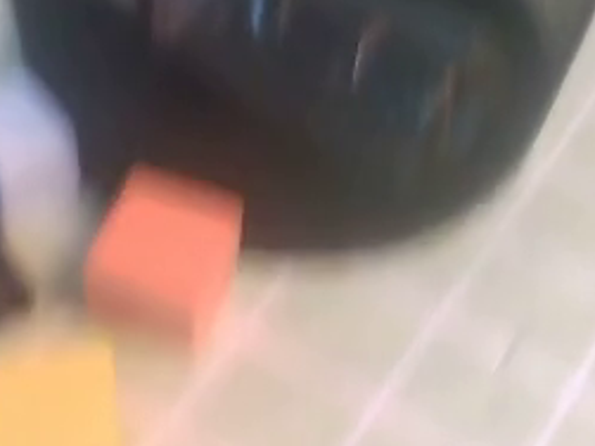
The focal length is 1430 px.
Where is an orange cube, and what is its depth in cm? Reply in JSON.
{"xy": [164, 252], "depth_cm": 42.6}
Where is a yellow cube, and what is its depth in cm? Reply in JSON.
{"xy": [53, 437], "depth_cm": 38.3}
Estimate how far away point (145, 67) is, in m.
0.454
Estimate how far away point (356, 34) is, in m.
0.436
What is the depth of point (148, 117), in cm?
45.8
